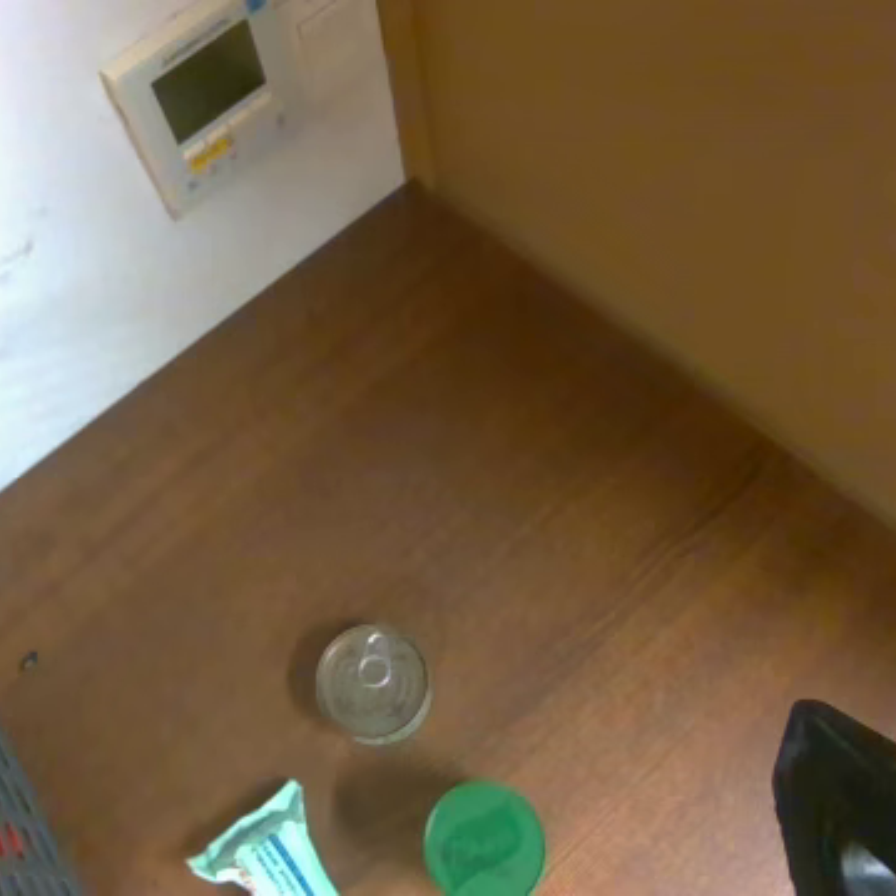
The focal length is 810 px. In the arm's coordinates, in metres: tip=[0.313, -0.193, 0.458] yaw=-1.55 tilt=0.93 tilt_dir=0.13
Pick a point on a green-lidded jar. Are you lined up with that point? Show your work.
Green-lidded jar: at (484, 830)
Where the gripper would land if it went straight down: (469, 850)
Gap right in the picture ≈ 0.008 m
Gap up in the picture ≈ 0.010 m
Picture right, in the arm's axes = (cos(yaw), sin(yaw)) = (cos(-1.55), sin(-1.55)) = (0.021, -1.000)
Picture up, in the arm's axes = (-sin(yaw), cos(yaw)) = (1.000, 0.021)
Move = gap right × picture right + gap up × picture up = 0.008 × (0.021, -1.000) + 0.010 × (1.000, 0.021) = (0.010, -0.008) m
Goal = tip + move = (0.313, -0.193) + (0.010, -0.008) = (0.323, -0.201) m
Distance to move = √(0.010² + (-0.008)²) = 0.013 m
Lined up (within 0.02 m)? 0.013 < 0.02, so yes
